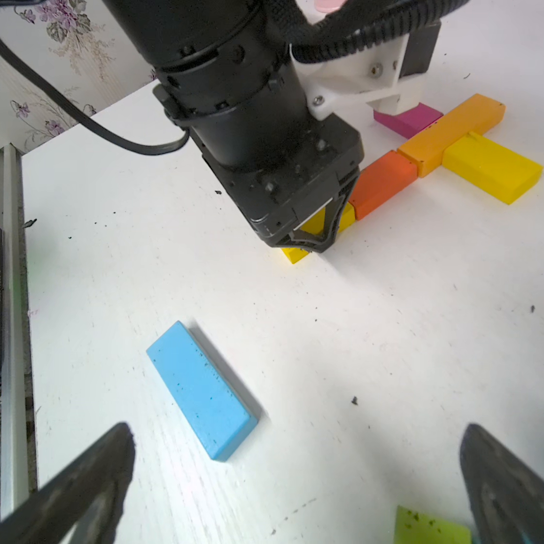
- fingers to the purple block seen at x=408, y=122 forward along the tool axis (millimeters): 247
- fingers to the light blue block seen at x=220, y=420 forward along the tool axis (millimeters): 63
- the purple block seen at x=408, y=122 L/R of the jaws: right
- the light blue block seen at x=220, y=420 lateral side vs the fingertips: left
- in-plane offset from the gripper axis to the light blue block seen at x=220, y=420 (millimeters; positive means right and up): -40, -72
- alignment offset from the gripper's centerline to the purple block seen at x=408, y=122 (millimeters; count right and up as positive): 103, 56
